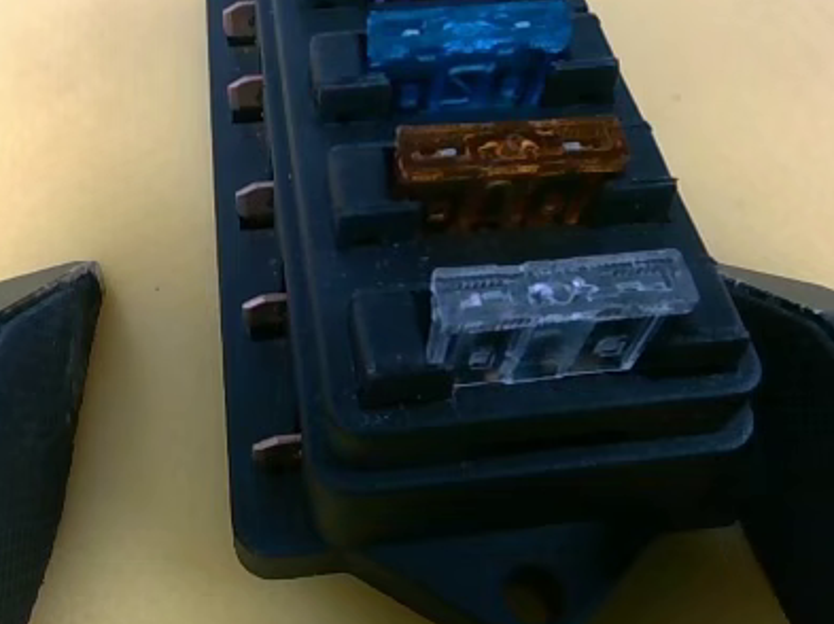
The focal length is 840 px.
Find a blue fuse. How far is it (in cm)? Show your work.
Pixel: (446, 54)
Edge pixels: (368, 61), (565, 50)
Apparent span = √((565 - 368)² + (61 - 50)²) = 197 px
Real span ≈ 2.1 cm
Depth = focal length × real span / apparent span = 840 × 2.1 / 197 = 9.0 cm
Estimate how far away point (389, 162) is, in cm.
8.1
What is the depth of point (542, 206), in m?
0.079
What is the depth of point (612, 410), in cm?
6.9
